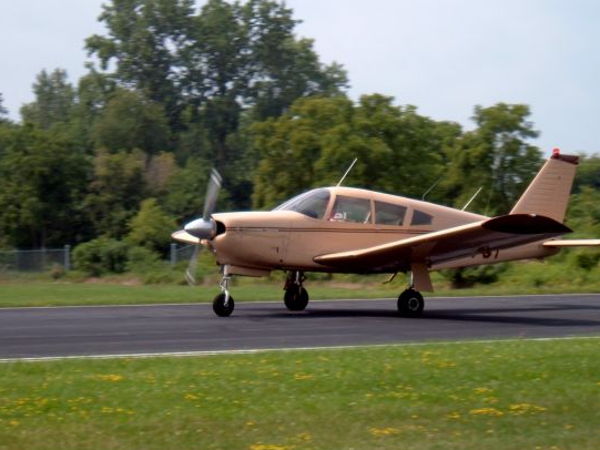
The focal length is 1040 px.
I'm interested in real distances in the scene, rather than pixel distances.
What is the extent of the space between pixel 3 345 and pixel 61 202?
147 feet

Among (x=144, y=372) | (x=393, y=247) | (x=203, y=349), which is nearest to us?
(x=144, y=372)

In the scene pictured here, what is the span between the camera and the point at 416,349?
1374 centimetres

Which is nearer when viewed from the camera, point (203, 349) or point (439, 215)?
point (203, 349)

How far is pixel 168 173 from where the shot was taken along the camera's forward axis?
2804 inches

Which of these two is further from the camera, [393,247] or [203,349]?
[393,247]

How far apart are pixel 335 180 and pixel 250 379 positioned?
37742 millimetres

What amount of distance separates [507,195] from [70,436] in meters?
43.9

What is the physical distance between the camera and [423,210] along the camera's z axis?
21665 mm

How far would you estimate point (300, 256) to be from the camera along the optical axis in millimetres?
20686

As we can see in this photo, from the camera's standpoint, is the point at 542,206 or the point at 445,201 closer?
the point at 542,206

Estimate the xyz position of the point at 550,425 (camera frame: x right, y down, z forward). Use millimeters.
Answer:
(2191, 1750, 9195)

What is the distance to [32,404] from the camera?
964 centimetres

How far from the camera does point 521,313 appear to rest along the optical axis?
21671mm

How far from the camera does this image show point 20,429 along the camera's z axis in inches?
343

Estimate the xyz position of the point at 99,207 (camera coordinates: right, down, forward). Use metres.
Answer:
(-11.73, -1.00, 60.76)

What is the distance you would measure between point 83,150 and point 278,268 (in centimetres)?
5608

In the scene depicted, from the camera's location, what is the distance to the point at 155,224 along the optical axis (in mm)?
52115

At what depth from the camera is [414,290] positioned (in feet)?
68.7

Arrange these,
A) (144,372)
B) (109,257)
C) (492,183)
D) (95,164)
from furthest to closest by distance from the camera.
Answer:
(95,164)
(492,183)
(109,257)
(144,372)

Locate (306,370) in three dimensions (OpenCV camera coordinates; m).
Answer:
(0.07, 1.63, 11.69)

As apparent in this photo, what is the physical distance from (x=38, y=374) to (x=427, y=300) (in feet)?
50.5

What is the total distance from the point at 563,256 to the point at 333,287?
1035cm
